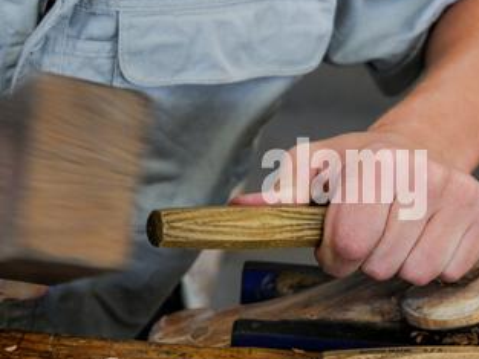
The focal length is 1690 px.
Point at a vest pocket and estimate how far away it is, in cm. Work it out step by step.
Location: (225, 38)
Edges: (118, 52), (331, 26)
Size in pixels = √((331 - 118)² + (52 - 26)²) = 215 px
Actual size ≈ 13.8 cm
Depth = focal length × actual size / size in pixels = 1690 × 13.8 / 215 = 108.5 cm
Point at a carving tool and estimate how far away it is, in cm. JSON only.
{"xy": [254, 225], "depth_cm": 91.4}
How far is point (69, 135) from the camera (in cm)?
85.7
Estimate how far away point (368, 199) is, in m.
0.94
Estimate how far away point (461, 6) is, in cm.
115.2
